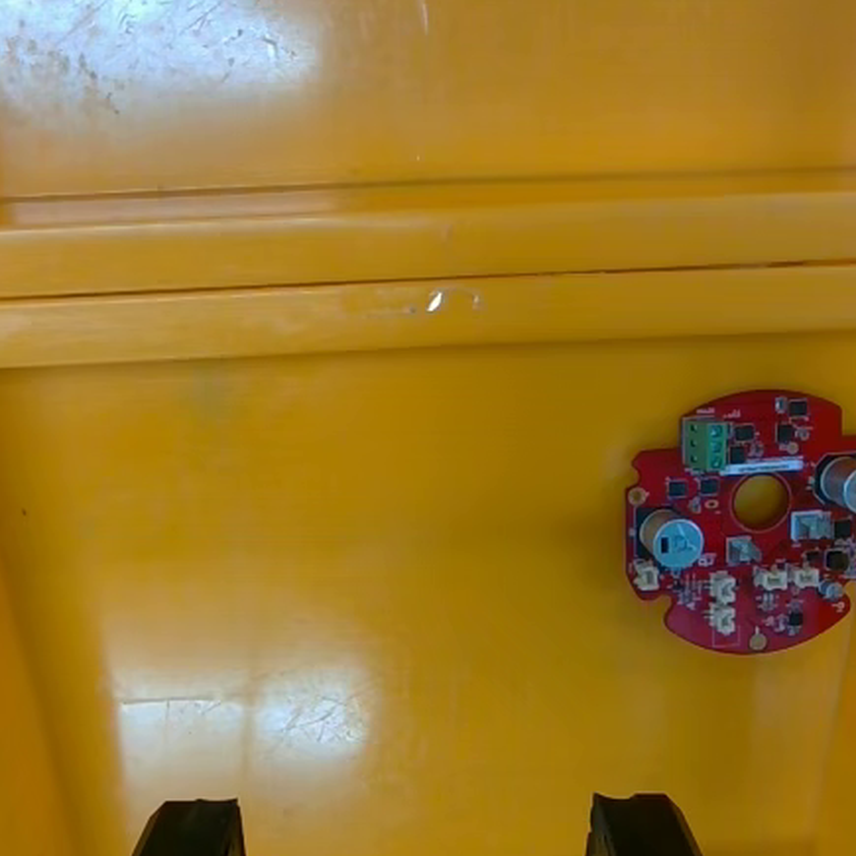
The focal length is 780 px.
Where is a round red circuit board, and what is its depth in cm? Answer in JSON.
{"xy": [762, 520], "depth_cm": 26.1}
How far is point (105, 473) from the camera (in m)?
0.249
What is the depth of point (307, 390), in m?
0.244
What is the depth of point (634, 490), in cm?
25.4
